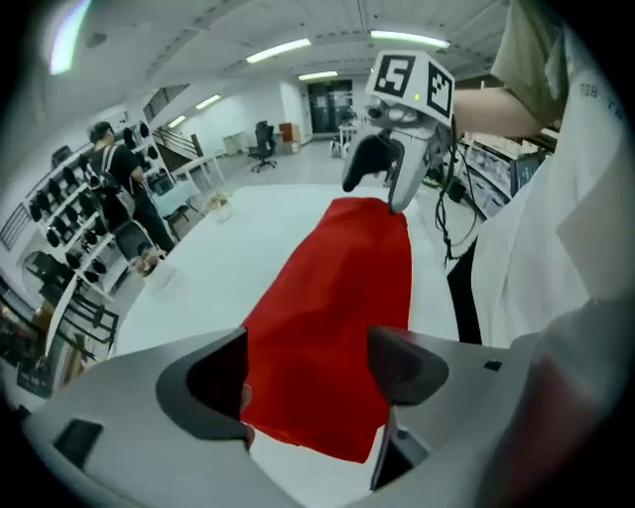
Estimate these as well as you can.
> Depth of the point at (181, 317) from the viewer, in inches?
Maybe 7.5 inches.
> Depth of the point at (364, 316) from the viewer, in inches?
Maybe 6.5 inches.
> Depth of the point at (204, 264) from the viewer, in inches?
Maybe 10.6 inches.
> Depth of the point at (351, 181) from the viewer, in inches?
Maybe 8.7 inches.
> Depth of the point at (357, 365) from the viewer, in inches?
Maybe 5.2 inches.
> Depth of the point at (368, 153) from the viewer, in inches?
Maybe 7.6 inches.
